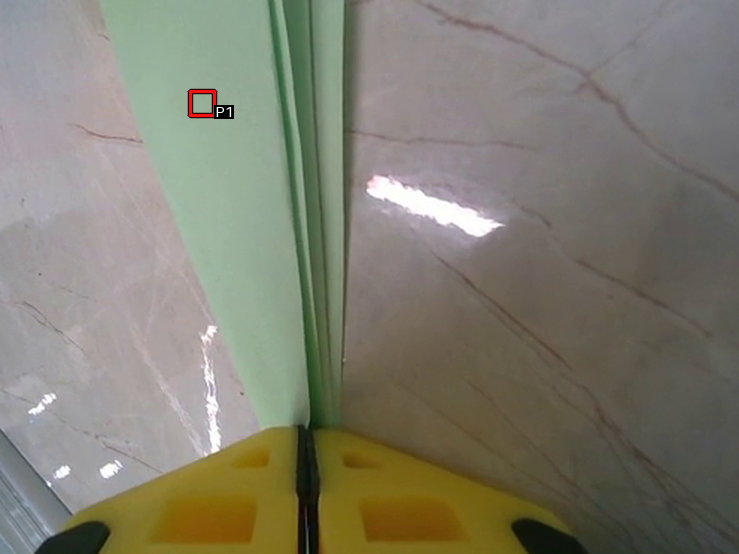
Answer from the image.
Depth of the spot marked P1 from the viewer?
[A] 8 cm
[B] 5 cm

[A] 8 cm

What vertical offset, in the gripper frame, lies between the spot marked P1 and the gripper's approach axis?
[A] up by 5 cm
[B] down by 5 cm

[A] up by 5 cm

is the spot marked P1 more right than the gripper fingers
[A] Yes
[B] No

[B] No

